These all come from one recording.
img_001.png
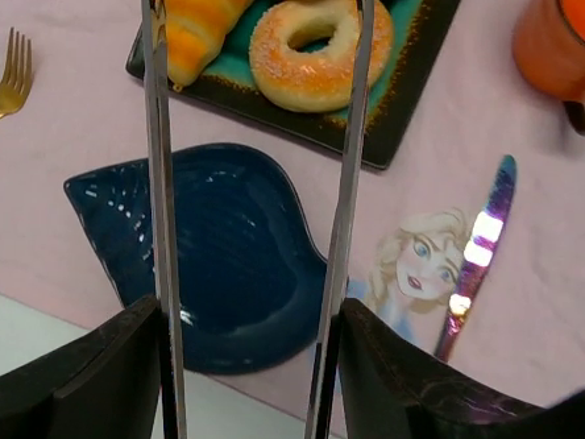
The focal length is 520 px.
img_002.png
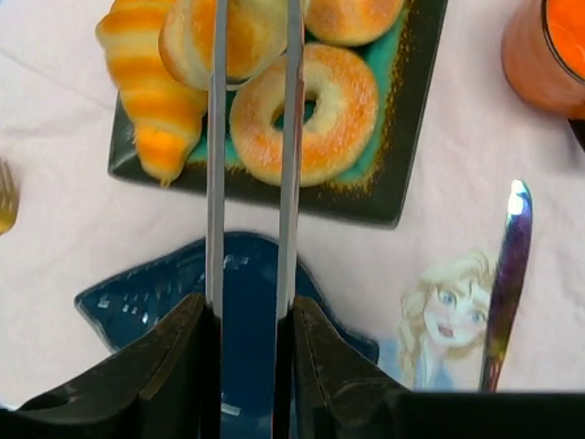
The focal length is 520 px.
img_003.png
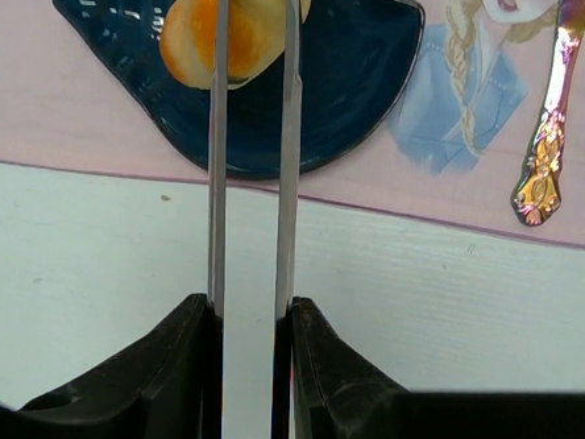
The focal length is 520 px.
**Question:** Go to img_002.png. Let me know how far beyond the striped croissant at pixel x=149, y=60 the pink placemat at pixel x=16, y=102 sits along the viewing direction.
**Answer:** 75 millimeters

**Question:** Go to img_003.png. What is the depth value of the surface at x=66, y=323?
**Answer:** 370 millimeters

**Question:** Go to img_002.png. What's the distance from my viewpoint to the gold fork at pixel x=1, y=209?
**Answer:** 398 millimeters

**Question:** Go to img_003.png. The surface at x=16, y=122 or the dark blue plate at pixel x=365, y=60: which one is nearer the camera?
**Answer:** the dark blue plate at pixel x=365, y=60

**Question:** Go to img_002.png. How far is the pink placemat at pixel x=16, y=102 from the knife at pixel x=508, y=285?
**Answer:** 386 millimeters

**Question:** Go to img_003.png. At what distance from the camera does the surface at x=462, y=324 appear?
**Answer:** 330 millimeters

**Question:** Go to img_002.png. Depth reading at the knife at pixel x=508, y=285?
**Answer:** 357 millimeters

